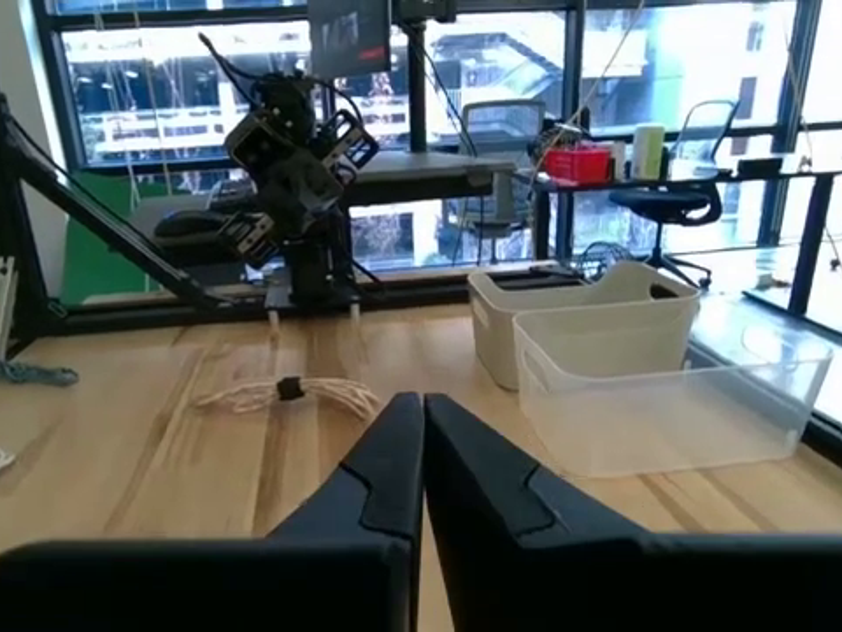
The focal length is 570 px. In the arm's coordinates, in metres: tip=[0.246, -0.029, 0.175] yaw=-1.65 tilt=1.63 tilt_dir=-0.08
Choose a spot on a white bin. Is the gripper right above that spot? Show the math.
White bin: pixel (497, 344)
Spot straight below the gripper: below the picture
Gap right in the picture ≈ 0.095 m
Gap up in the picture ≈ 0.397 m
Picture right, in the arm's axes = (cos(yaw), sin(yaw)) = (cos(-1.65), sin(-1.65)) = (-0.079, -0.997)
Picture up, in the arm's axes = (-sin(yaw), cos(yaw)) = (0.997, -0.079)
Move = gap right × picture right + gap up × picture up = 0.095 × (-0.079, -0.997) + 0.397 × (0.997, -0.079) = (0.388, -0.126) m
Goal = tip + move = (0.246, -0.029) + (0.388, -0.126) = (0.634, -0.155) m
Length of the move = √(0.388² + (-0.126)²) = 0.408 m
Lined up (within 0.02 m)? 0.408 ≥ 0.02, so no
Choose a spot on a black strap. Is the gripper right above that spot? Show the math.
Black strap: pixel (290, 392)
Spot straight below the gripper: below the picture
Gap right in the picture ≈ -0.097 m
Gap up in the picture ≈ 0.375 m
Picture right, in the arm's axes = (cos(yaw), sin(yaw)) = (cos(-1.65), sin(-1.65)) = (-0.079, -0.997)
Picture up, in the arm's axes = (-sin(yaw), cos(yaw)) = (0.997, -0.079)
Move = gap right × picture right + gap up × picture up = -0.097 × (-0.079, -0.997) + 0.375 × (0.997, -0.079) = (0.382, 0.067) m
Goal = tip + move = (0.246, -0.029) + (0.382, 0.067) = (0.628, 0.038) m
Length of the move = √(0.382² + 0.067²) = 0.388 m
Lined up (within 0.02 m)? 0.388 ≥ 0.02, so no
